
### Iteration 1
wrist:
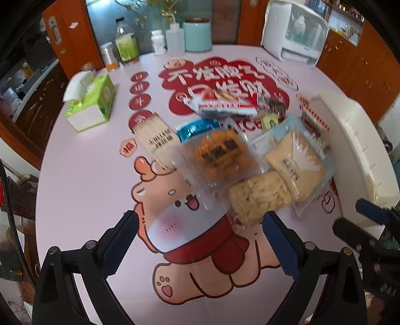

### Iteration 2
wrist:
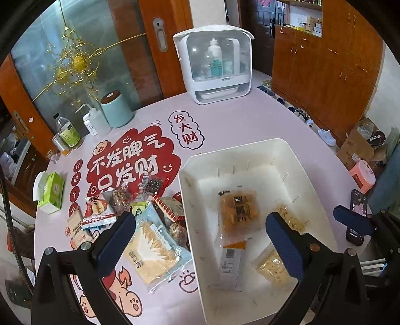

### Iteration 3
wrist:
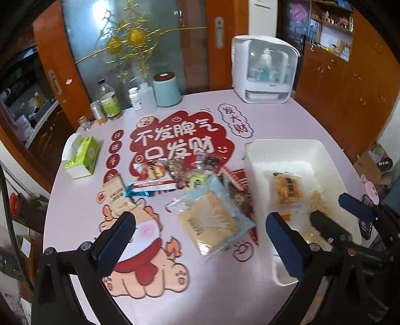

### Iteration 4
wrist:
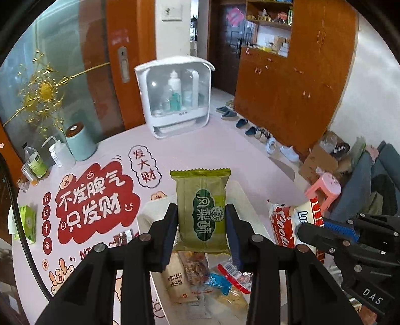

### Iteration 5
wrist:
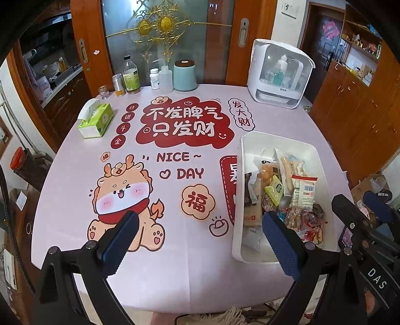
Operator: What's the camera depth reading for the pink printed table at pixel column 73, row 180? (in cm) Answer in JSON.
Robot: {"result_cm": 37.2}
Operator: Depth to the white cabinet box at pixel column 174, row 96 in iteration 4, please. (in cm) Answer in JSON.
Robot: {"result_cm": 53.7}
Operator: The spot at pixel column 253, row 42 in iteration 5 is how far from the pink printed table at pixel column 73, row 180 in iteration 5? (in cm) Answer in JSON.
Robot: {"result_cm": 87.2}
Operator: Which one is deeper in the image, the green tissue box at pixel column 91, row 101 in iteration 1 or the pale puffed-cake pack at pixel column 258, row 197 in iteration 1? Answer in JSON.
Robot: {"result": "green tissue box"}
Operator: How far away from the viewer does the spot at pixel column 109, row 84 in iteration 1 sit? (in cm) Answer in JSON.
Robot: {"result_cm": 31.0}
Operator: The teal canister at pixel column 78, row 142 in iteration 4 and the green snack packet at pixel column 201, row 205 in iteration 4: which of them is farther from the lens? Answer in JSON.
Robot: {"result": "teal canister"}
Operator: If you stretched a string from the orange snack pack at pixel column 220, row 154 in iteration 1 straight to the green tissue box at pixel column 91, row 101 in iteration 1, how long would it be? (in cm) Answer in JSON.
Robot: {"result_cm": 28.0}
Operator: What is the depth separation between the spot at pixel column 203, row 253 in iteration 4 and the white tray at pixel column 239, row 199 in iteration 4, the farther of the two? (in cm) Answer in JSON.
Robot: {"result_cm": 8.6}
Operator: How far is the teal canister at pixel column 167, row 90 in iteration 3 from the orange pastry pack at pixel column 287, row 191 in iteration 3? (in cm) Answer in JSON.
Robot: {"result_cm": 54.9}
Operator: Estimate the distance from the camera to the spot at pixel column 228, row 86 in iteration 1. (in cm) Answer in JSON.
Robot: {"result_cm": 35.6}
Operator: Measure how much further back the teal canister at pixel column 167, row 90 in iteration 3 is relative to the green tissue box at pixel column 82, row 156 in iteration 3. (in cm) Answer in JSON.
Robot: {"result_cm": 18.0}
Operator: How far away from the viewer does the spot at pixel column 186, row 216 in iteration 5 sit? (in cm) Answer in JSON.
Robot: {"result_cm": 33.8}
